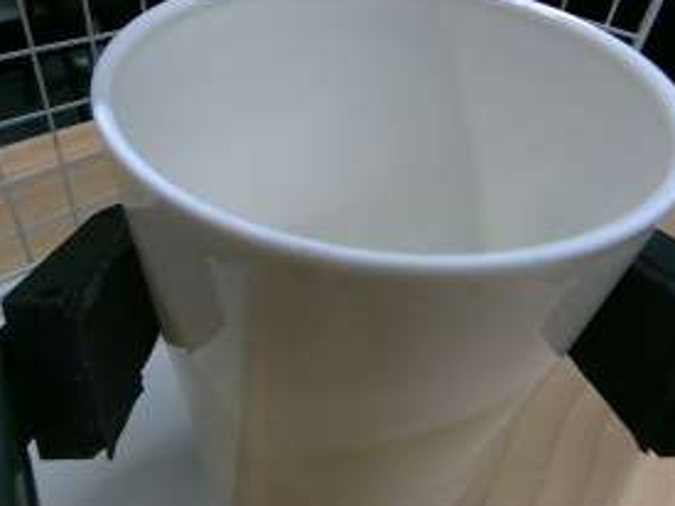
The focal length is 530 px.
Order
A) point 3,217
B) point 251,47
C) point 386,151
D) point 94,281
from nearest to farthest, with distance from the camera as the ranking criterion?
point 94,281
point 251,47
point 386,151
point 3,217

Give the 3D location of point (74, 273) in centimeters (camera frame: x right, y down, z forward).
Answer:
(-3.6, 0.3, 7.2)

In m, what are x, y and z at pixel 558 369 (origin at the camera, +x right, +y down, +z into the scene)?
(0.103, 0.055, 0.254)

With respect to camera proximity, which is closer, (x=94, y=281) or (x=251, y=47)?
(x=94, y=281)

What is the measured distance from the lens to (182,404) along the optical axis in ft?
0.65

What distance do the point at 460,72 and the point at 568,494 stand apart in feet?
0.57

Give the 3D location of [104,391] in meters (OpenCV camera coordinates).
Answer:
(-0.033, 0.020, 0.074)

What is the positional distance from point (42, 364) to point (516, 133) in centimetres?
8.9

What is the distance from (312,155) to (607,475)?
18.3 cm

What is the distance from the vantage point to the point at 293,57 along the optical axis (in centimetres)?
10.3

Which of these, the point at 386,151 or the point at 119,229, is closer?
the point at 119,229

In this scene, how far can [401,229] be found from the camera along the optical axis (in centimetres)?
13.3

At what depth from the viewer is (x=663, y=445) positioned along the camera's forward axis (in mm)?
79

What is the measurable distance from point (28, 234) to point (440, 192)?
0.24 meters

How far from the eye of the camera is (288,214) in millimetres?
129

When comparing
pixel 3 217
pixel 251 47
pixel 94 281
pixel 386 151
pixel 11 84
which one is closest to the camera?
pixel 94 281

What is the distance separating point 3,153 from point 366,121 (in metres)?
0.32

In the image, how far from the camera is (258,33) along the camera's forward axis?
0.10 metres

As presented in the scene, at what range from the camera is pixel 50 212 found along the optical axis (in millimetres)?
298

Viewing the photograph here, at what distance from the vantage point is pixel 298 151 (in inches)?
4.72

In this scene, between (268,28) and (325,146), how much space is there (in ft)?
0.10

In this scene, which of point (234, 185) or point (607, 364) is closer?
point (607, 364)

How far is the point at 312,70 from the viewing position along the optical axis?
0.11 meters
